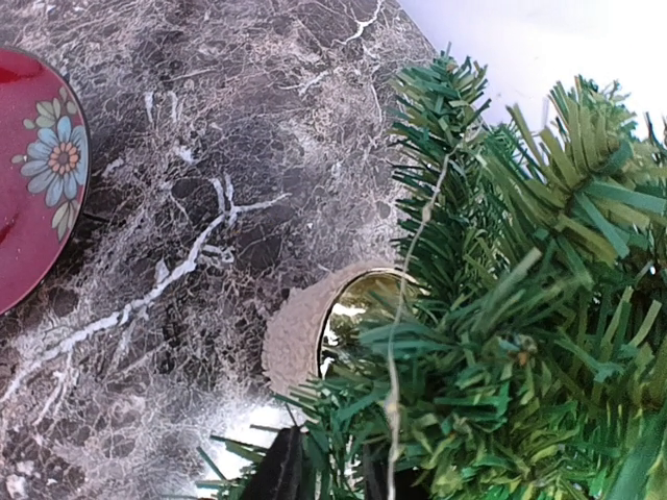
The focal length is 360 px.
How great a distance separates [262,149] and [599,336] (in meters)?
0.23

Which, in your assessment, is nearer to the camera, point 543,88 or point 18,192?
point 18,192

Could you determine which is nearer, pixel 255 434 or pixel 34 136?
pixel 34 136

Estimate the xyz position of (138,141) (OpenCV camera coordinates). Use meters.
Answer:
(-0.113, -0.066, 0.189)

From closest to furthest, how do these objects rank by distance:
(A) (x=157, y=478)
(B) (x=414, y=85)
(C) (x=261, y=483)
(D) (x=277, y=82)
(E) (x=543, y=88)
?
(C) (x=261, y=483) < (B) (x=414, y=85) < (A) (x=157, y=478) < (D) (x=277, y=82) < (E) (x=543, y=88)

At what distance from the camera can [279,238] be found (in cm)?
23.7

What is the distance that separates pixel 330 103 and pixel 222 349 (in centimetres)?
21.3

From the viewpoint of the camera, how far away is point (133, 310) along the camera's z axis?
0.574 feet

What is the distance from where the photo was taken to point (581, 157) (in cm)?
6.5

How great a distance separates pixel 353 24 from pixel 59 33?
285 mm

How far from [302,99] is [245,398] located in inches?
8.82

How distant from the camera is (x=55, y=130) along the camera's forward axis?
0.15m

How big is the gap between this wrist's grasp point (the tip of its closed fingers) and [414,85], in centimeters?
12.0

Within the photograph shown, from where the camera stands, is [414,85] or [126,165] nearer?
[414,85]

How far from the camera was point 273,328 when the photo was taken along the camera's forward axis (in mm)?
210

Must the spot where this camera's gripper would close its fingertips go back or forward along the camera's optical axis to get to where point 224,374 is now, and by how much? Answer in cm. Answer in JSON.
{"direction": "forward", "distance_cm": 10.6}

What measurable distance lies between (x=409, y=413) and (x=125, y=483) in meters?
0.18

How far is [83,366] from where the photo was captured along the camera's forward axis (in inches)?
6.00

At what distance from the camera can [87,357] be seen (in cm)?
15.5

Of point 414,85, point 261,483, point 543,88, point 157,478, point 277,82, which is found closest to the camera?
point 261,483

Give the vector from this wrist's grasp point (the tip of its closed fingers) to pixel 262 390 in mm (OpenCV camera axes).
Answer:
(-42, 33, 119)

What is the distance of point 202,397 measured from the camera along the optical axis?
0.19m

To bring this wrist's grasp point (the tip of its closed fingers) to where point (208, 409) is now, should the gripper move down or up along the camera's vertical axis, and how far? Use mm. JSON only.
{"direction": "down", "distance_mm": 39}

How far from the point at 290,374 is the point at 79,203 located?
14.0 centimetres

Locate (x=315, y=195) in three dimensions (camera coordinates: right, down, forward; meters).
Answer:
(-0.007, -0.041, 0.260)

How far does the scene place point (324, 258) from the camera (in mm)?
257

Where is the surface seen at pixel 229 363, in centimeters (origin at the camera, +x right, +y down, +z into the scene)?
(-5.7, 6.7, 20.2)
